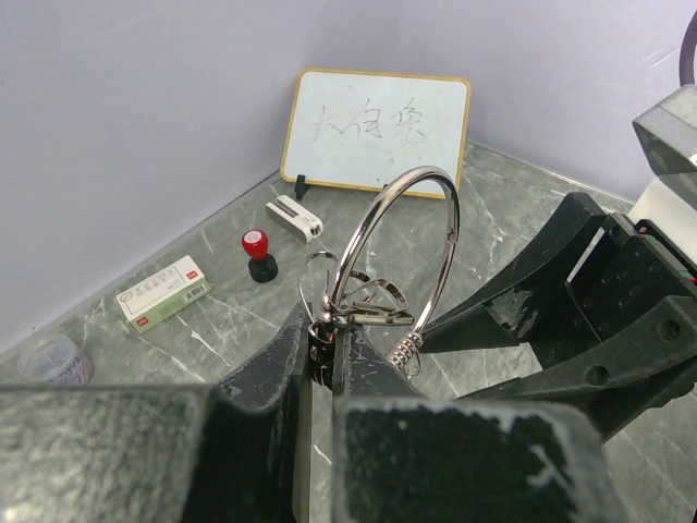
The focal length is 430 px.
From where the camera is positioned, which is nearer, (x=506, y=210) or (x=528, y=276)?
(x=528, y=276)

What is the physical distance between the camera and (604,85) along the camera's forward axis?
657 millimetres

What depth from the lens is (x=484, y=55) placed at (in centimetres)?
75.9

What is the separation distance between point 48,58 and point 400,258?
1.614 feet

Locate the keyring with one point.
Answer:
[398, 245]

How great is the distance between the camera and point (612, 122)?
0.681 metres

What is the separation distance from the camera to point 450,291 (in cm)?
58.6

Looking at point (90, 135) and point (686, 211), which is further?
point (90, 135)

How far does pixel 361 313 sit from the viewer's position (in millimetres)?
133

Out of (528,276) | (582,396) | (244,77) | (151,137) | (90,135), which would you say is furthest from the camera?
(244,77)

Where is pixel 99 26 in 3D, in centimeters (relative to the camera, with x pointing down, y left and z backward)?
(-27.5, 28.6, -48.7)

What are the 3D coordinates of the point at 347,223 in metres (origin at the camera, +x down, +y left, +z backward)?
(-0.065, -0.001, -0.688)

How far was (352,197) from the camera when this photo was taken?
72.8 cm

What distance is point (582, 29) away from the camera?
634 mm

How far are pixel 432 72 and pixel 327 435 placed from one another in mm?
719

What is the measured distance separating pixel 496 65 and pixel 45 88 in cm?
68.8

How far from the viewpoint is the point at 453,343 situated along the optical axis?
246 mm

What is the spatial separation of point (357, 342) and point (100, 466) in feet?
0.248
